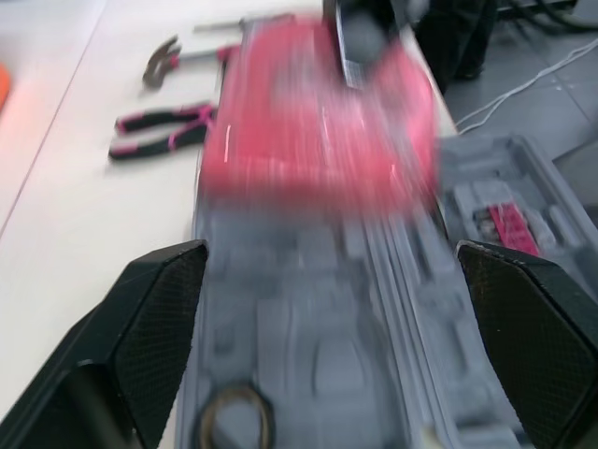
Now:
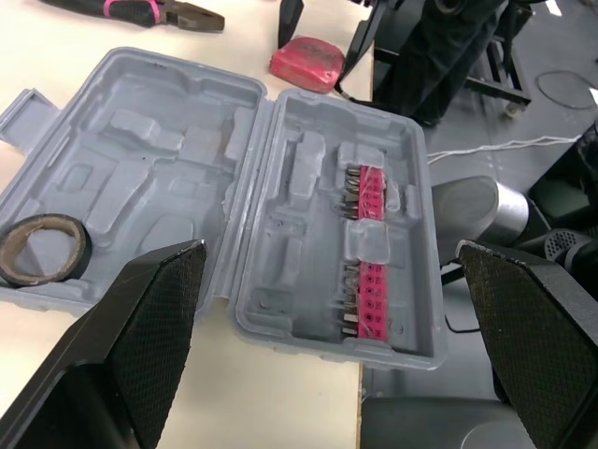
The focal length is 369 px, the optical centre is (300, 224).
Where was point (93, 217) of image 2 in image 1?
[263, 372]
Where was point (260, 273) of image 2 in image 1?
[444, 375]
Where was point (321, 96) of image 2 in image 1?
hidden
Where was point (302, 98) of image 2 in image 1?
hidden
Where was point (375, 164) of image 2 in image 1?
[502, 198]
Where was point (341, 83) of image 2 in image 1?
hidden
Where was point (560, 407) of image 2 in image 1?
on the gripper
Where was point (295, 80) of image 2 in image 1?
hidden
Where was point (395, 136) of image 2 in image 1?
[501, 151]
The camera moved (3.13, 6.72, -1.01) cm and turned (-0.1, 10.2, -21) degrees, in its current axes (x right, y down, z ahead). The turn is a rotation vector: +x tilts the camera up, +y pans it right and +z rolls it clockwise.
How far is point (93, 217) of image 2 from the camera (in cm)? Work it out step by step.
In image 1: (263, 372)
Lens distortion: small
With the camera's turn undone = (263, 372) rotated by (0.1, -10.2, 21) degrees = (142, 342)
Parallax in y = 342 - 217 = 125 px
Pixels from centre = 342 - 224 = 118 px
Depth = (focal length * move down - pixels from centre * move ahead) / parallax = (369 * 6.72 - 118 * (-1.01)) / 125 = (2479.68 - (-119.18)) / 125 = 2598.86 / 125 = 20.8 cm
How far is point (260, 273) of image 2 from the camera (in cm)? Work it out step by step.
In image 1: (444, 375)
Lens distortion: small
With the camera's turn undone = (444, 375) rotated by (0.1, -10.2, 21) degrees = (314, 397)
Parallax in y = 397 - 273 = 124 px
Pixels from centre = 397 - 224 = 173 px
Depth = (focal length * move down - pixels from centre * move ahead) / parallax = (369 * 6.72 - 173 * (-1.01)) / 124 = (2479.68 - (-174.73)) / 124 = 2654.41 / 124 = 21.4 cm
